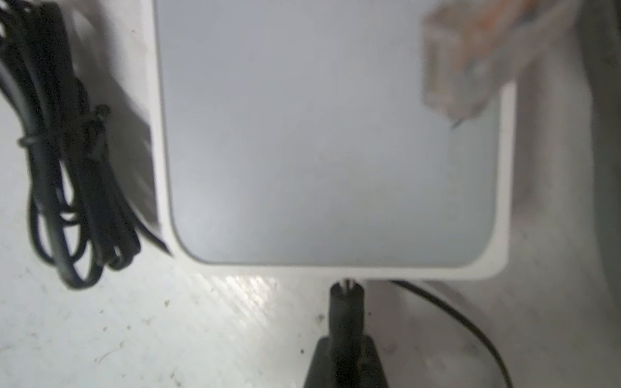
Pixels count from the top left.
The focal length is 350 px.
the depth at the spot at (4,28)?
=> 84 mm.
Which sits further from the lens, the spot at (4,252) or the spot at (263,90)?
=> The spot at (4,252).
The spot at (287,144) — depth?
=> 76 mm.
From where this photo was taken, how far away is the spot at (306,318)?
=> 101 mm.
